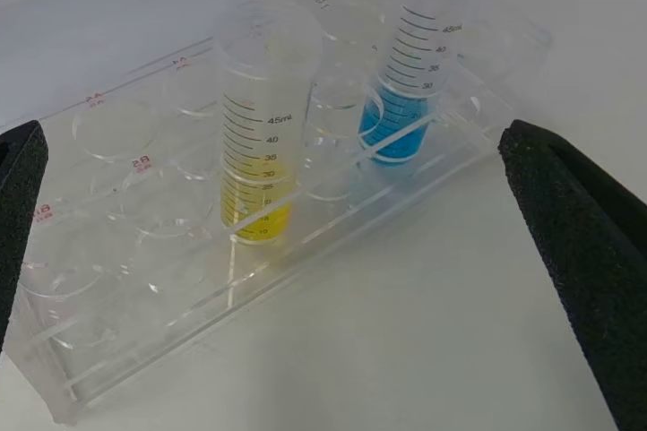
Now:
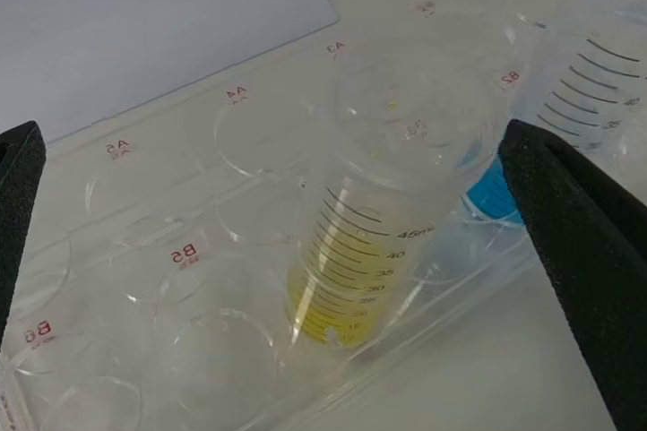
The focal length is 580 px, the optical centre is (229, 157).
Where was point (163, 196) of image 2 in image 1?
[134, 156]
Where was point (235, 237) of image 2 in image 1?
[190, 183]
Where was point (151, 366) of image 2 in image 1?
[125, 274]
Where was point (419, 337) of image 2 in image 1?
[331, 250]
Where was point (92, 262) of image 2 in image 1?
[79, 205]
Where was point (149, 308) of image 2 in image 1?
[123, 235]
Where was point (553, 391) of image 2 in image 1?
[431, 284]
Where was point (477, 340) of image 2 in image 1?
[375, 251]
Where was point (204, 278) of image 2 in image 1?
[166, 213]
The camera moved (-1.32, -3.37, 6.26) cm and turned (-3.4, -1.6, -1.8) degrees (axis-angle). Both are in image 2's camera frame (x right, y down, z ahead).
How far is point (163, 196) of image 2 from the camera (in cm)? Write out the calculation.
Same point in image 1: (134, 156)
Lens distortion: small
Corrected for the turn = (134, 156) rotated by (3.4, 1.6, 1.8) degrees = (151, 119)
Parallax in y = 119 - 196 = -77 px
Pixels from centre = 119 - 157 = -38 px
Depth = (focal length * move down - pixels from centre * move ahead) / parallax = (580 * (-3.37) - (-38) * 6.26) / (-77) = (-1954.6 - (-237.88)) / (-77) = -1716.72 / (-77) = 22.3 cm
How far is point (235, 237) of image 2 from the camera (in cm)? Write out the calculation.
Same point in image 1: (190, 183)
Lens distortion: small
Corrected for the turn = (190, 183) rotated by (3.4, 1.6, 1.8) degrees = (206, 148)
Parallax in y = 148 - 237 = -89 px
Pixels from centre = 148 - 157 = -9 px
Depth = (focal length * move down - pixels from centre * move ahead) / parallax = (580 * (-3.37) - (-9) * 6.26) / (-89) = (-1954.6 - (-56.34)) / (-89) = -1898.26 / (-89) = 21.3 cm
